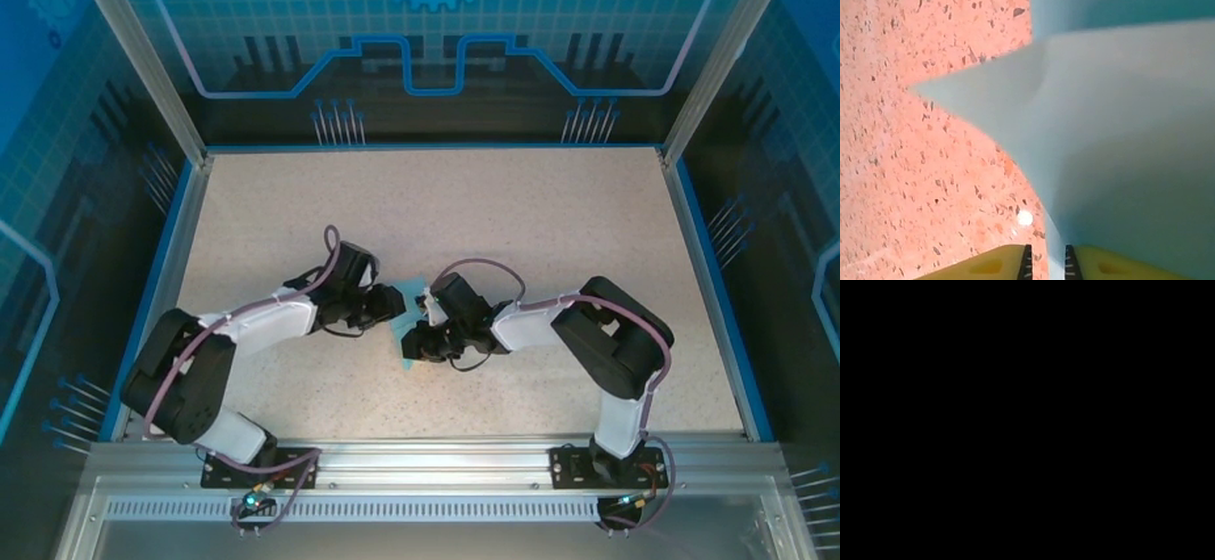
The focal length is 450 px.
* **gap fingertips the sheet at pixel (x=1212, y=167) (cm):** 4.5
